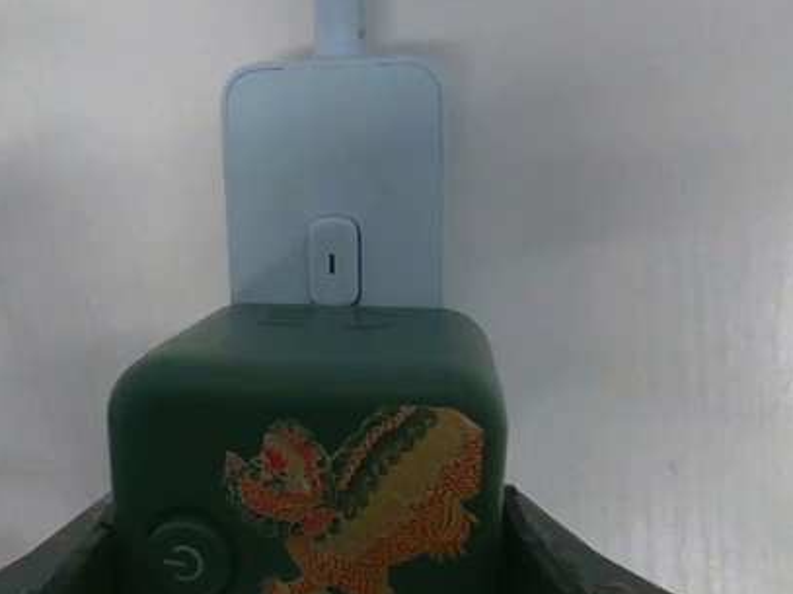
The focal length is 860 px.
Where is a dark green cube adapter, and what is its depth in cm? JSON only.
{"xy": [304, 421], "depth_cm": 10.9}
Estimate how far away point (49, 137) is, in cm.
22.2
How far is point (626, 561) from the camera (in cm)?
18.8
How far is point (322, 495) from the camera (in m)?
0.111
